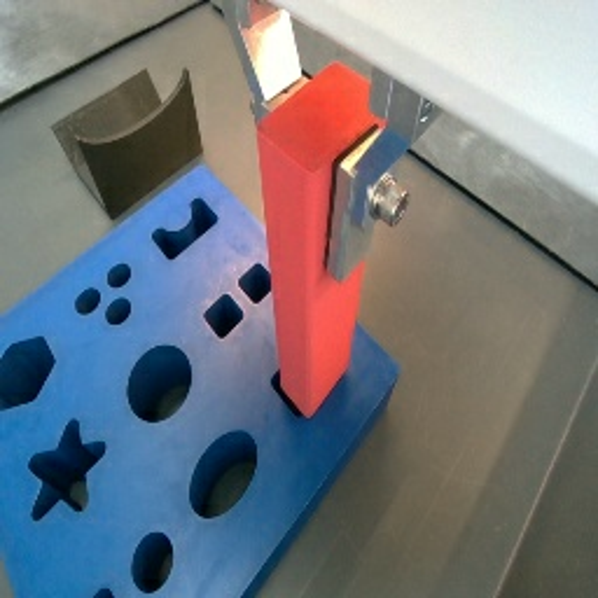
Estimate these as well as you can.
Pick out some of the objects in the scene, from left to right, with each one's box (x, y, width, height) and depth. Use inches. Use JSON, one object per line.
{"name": "blue shape sorting board", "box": [0, 166, 397, 432], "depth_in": 8.9}
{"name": "brown curved block", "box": [54, 70, 147, 147], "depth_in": 13.8}

